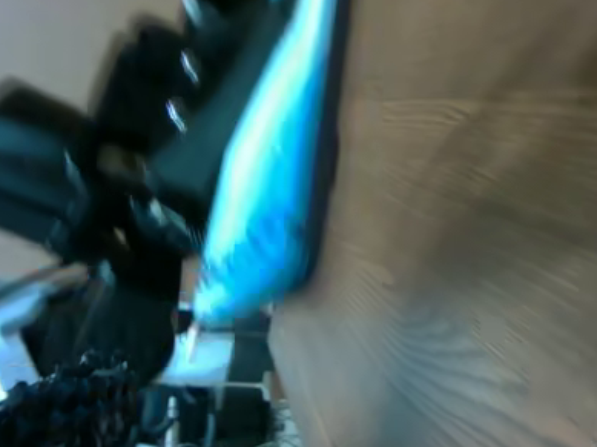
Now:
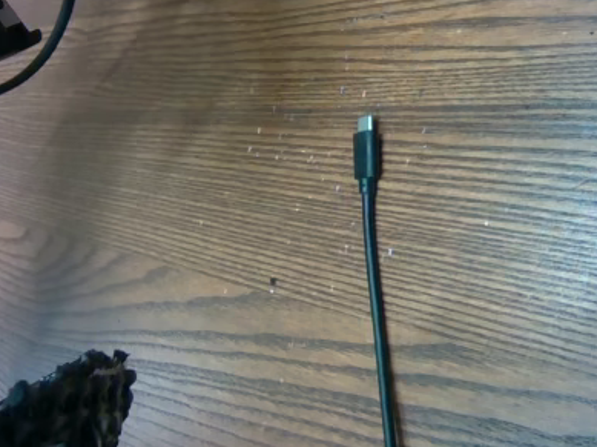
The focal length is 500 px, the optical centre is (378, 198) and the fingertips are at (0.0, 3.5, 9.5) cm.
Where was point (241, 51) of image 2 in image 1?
out of view
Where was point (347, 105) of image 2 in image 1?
out of view
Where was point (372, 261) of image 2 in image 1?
out of view
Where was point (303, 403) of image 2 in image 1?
out of view
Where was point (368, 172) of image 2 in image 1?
out of view
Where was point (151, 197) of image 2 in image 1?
[517, 305]
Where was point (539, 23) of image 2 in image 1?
out of view
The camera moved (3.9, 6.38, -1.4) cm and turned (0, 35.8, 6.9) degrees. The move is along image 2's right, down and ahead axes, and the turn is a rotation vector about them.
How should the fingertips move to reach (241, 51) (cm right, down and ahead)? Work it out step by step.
Same point in image 1: out of view, so can't triangulate
Depth ≈ 26.6 cm
Right of the camera = (x - centre x) · depth / focal length = (241 - 378) · 26.6 / 500 = -7.3 cm
Down from the camera = (y - centre y) · depth / focal length = (51 - 198) · 26.6 / 500 = -7.8 cm
Offset = (right, down, depth) - fingertips = (-7.3, -7.8, 26.6) - (0.0, 3.5, 9.5) = (-7.3, -11.3, 17.1) cm
Would closing now pinch that exact spot? no
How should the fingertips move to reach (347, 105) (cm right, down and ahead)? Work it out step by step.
Same point in image 1: out of view, so can't triangulate
Depth ≈ 22.4 cm
Right of the camera = (x - centre x) · depth / focal length = (347 - 378) · 22.4 / 500 = -1.4 cm
Down from the camera = (y - centre y) · depth / focal length = (105 - 198) · 22.4 / 500 = -4.2 cm
Offset = (right, down, depth) - fingertips = (-1.4, -4.2, 22.4) - (0.0, 3.5, 9.5) = (-1.4, -7.7, 12.9) cm
Would closing now pinch that exact spot? no
